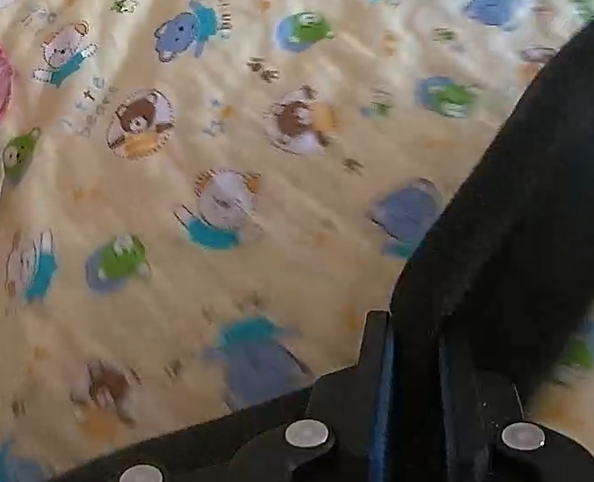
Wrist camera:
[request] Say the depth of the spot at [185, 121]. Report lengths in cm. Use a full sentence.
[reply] The camera is separated from the spot at [185, 121] by 22 centimeters.
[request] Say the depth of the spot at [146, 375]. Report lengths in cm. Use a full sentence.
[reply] The camera is separated from the spot at [146, 375] by 18 centimeters.
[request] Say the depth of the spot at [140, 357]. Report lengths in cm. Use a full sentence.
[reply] The camera is separated from the spot at [140, 357] by 19 centimeters.
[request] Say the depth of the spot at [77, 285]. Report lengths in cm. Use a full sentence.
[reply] The camera is separated from the spot at [77, 285] by 20 centimeters.
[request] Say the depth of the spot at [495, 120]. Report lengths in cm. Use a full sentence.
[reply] The camera is separated from the spot at [495, 120] by 21 centimeters.
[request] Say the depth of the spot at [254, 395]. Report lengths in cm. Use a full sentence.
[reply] The camera is separated from the spot at [254, 395] by 18 centimeters.
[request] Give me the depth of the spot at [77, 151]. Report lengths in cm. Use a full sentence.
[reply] By my estimate, the spot at [77, 151] is 21 centimeters from the camera.
